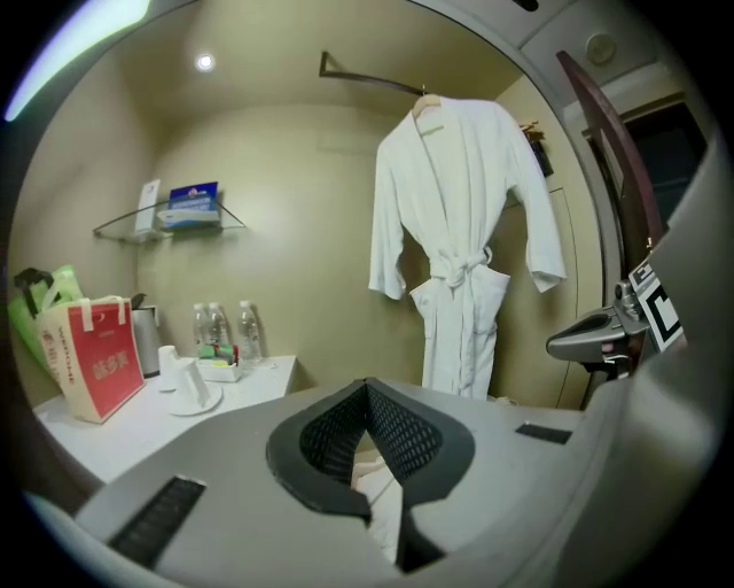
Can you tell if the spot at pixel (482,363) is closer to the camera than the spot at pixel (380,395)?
no
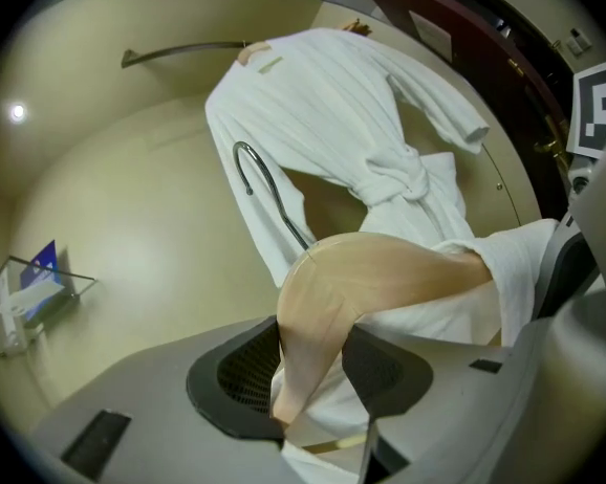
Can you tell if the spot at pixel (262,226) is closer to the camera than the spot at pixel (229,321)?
yes
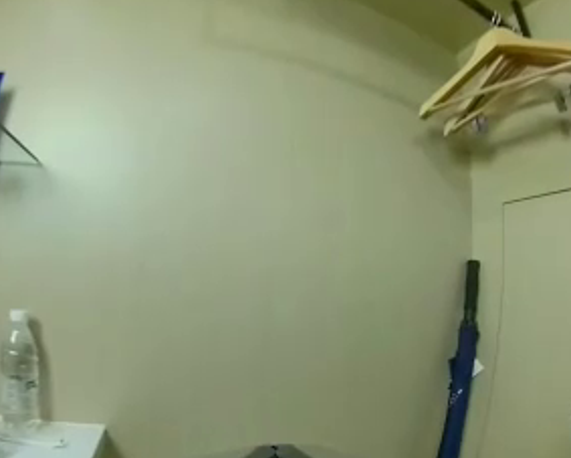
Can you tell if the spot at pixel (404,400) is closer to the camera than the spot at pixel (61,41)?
no
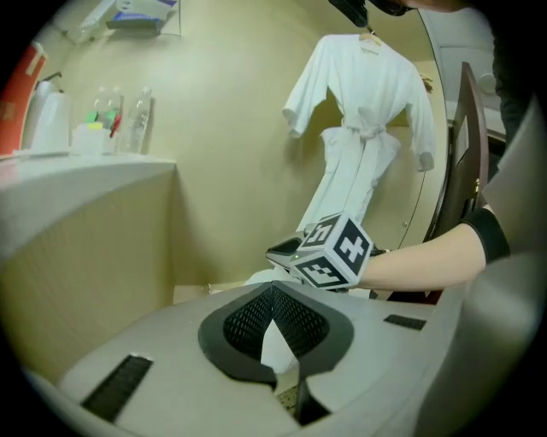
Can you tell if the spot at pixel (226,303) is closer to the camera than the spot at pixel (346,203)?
yes
